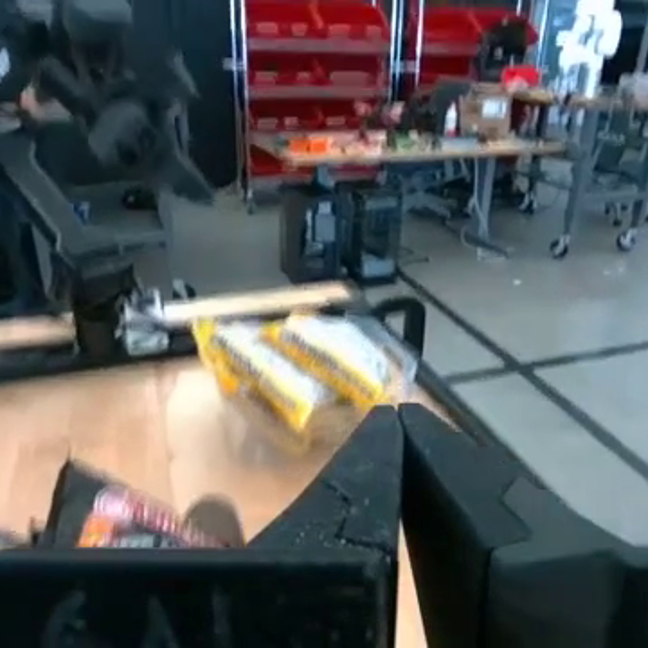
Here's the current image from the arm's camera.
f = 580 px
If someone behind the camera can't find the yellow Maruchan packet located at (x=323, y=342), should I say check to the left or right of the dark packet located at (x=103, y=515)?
right
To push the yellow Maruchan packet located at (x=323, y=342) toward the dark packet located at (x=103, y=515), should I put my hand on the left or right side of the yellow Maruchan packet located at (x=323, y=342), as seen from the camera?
right
